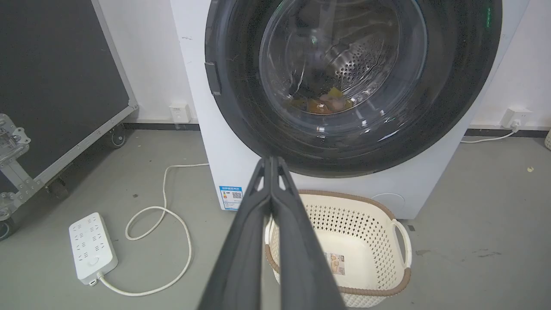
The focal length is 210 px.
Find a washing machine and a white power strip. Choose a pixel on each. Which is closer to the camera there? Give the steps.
Washing machine: at (339, 83), depth ≈ 46.0 cm
White power strip: at (94, 256), depth ≈ 58.3 cm
Compare the depths: 46.0 < 58.3
Closer: washing machine
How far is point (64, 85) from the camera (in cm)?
73.5
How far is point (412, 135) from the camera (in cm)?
42.5
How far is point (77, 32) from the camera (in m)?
0.764
